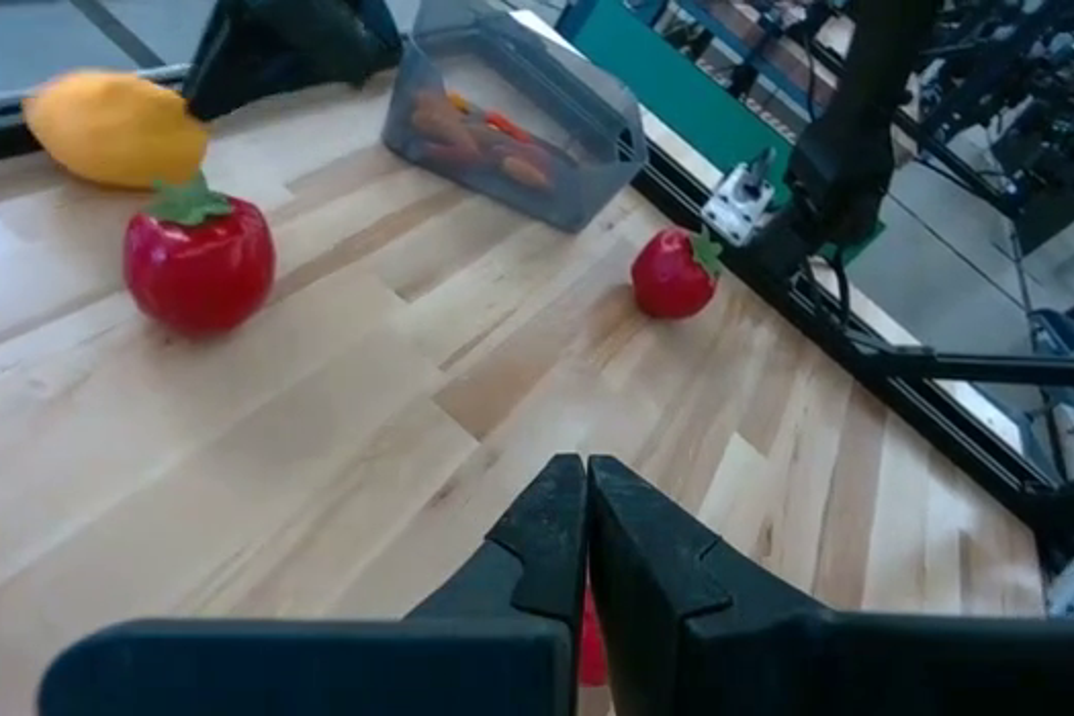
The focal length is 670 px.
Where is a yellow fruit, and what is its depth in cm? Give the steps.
Pixel: (109, 121)
Opposite edges: (108, 185), (121, 73)
Span in the image = √((121 − 108)² + (185 − 73)²) = 113 px
Physical span ≈ 5.6 cm
Distance from the camera = focal length × physical span / span in the image = 670 × 5.6 / 113 = 33.2 cm
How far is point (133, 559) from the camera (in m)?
0.26
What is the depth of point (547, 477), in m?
0.09
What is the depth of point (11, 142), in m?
0.33
